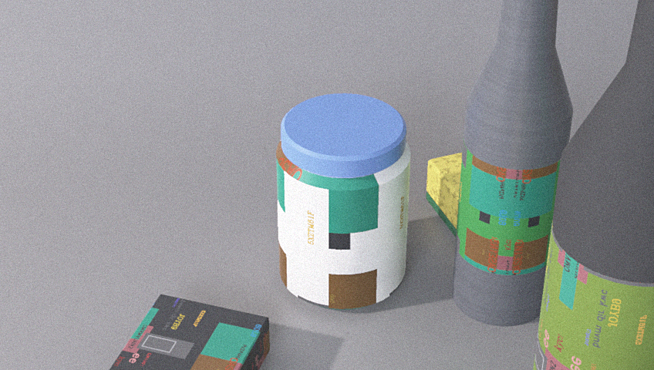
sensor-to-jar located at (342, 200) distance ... 0.709 metres
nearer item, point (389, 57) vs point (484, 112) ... point (484, 112)
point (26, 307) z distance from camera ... 0.766 metres
